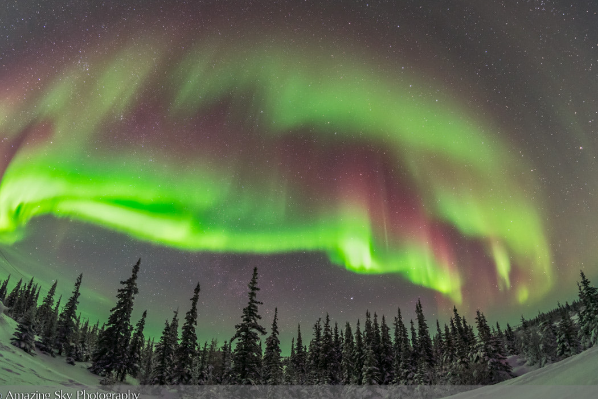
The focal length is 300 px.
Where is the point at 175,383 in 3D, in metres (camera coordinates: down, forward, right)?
(23.49, 37.98, -15.69)

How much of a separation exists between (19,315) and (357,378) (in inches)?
3271

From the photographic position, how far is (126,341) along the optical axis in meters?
40.6

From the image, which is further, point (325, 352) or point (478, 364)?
point (325, 352)

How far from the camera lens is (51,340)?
55722 mm

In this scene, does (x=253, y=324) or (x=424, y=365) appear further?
(x=424, y=365)

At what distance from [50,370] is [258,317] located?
66.9 ft

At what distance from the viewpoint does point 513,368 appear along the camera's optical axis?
6854cm

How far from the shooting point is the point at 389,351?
186 feet

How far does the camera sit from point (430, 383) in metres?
45.9

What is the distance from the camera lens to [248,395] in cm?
3214

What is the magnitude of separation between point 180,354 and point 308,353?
1813 inches

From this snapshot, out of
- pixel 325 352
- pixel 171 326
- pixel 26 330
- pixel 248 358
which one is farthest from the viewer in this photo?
pixel 325 352

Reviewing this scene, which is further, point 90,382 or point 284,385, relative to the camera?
point 284,385

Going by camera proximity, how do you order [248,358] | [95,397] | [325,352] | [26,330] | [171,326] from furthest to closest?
[325,352] > [171,326] > [26,330] > [248,358] > [95,397]

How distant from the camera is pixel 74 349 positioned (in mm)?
54251

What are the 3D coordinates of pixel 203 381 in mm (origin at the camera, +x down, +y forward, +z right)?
(25383, 41526, -13213)

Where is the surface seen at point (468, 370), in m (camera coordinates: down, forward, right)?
(24.25, 41.80, 23.79)

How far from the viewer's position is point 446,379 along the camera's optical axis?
4911 cm

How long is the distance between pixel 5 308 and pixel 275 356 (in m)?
41.5

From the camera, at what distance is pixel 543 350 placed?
68134 millimetres

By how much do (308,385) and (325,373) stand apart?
6.39 m

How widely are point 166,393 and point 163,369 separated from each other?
143 inches
